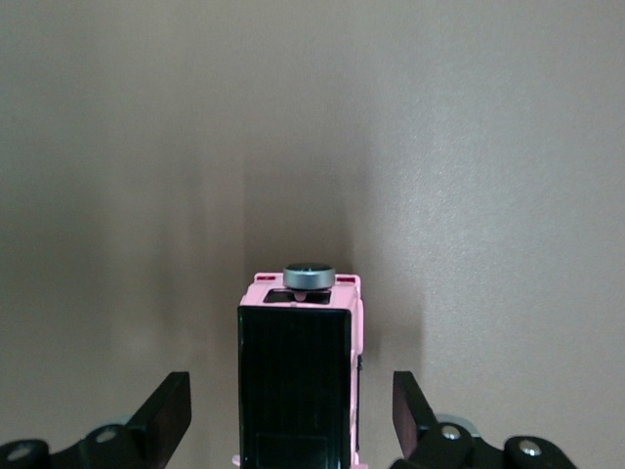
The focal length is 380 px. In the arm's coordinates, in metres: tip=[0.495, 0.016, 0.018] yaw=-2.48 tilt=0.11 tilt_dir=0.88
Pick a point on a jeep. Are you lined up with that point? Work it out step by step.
Jeep: pixel (298, 381)
Going straight down, the gripper lands at: (291, 381)
Error right in the picture ~ 0.007 m
Error up in the picture ~ 0.014 m
Picture right, in the arm's axes = (cos(yaw), sin(yaw)) = (cos(-2.48), sin(-2.48)) = (-0.789, -0.614)
Picture up, in the arm's axes = (-sin(yaw), cos(yaw)) = (0.614, -0.789)
Move = error right * picture right + error up * picture up = 0.007 * (-0.789, -0.614) + 0.014 * (0.614, -0.789) = (0.003, -0.015) m
Goal = tip + move = (0.495, 0.016) + (0.003, -0.015) = (0.498, 0.001) m
Distance to move = sqrt(0.003**2 + (-0.015)**2) = 0.015 m
Lined up (within 0.02 m)? 0.015 < 0.02, so yes
